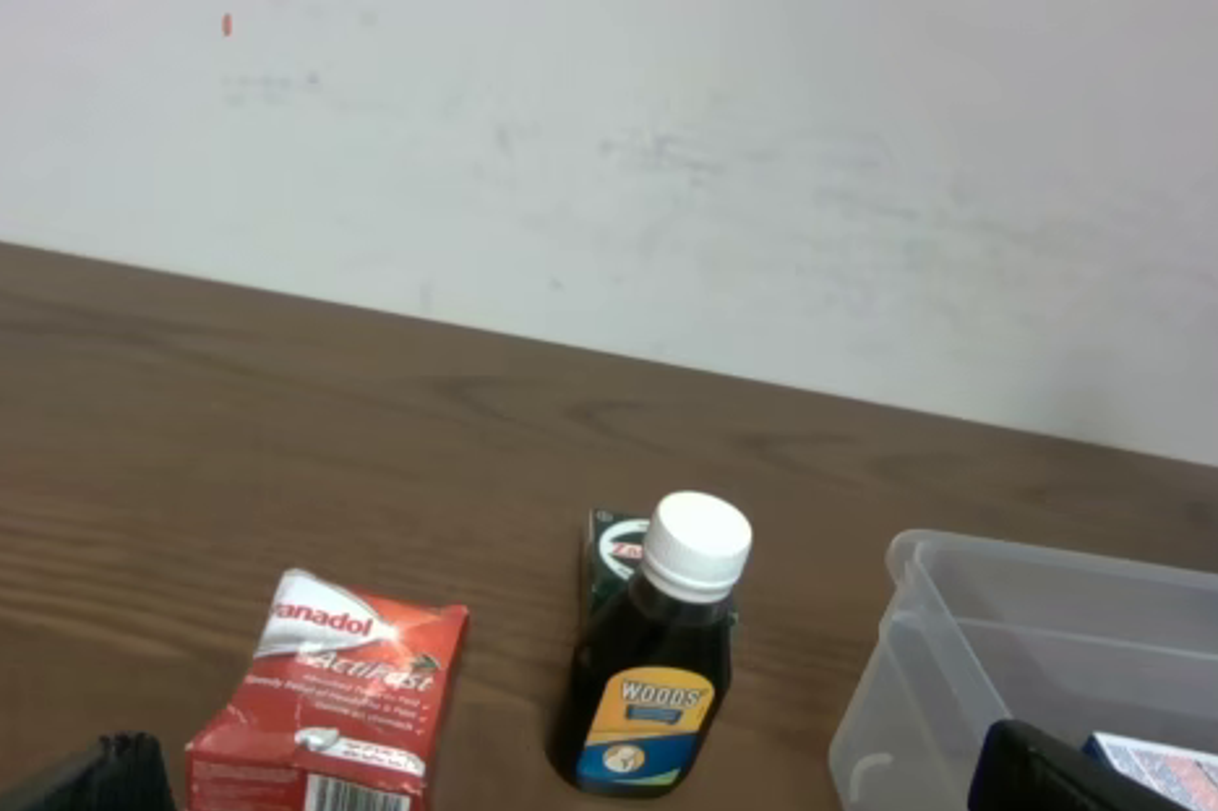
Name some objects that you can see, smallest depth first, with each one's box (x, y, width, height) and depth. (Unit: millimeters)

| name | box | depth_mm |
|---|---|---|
| dark syrup bottle | [550, 493, 201, 305] | 261 |
| dark green box | [582, 509, 67, 119] | 364 |

